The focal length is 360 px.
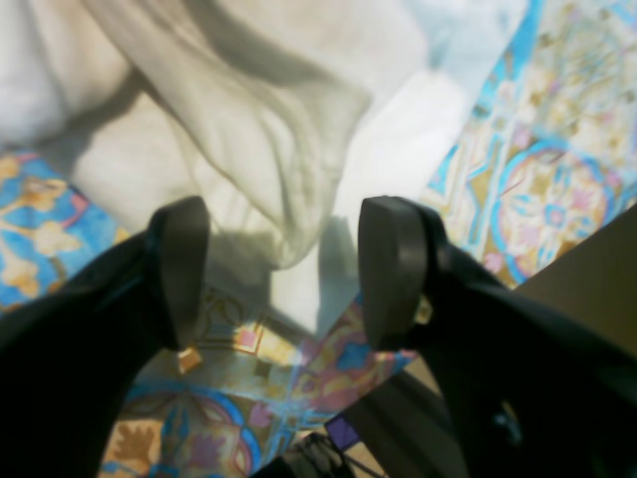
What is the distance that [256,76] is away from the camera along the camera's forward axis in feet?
0.435

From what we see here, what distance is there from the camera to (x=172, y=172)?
13.5 cm

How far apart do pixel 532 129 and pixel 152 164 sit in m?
0.207

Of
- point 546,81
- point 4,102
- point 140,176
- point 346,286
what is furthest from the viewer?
point 546,81

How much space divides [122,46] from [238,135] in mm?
44

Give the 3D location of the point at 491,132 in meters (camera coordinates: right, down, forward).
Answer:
(0.095, -0.059, 0.207)

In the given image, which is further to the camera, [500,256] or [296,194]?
[500,256]

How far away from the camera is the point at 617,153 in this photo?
0.240 m

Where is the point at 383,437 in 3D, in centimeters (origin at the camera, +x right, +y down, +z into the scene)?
(4.9, 15.2, 27.8)

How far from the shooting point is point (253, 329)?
0.168 metres

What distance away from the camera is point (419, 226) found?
0.083 meters

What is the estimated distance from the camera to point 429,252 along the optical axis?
0.082m

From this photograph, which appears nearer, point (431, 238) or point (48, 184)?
point (431, 238)

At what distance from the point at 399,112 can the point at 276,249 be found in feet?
0.286

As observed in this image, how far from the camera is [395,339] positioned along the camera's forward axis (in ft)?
0.291

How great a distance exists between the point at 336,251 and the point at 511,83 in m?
0.142

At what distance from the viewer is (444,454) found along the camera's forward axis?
0.787 ft

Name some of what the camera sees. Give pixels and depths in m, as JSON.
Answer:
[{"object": "T-shirt", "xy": [261, 133], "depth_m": 0.131}]
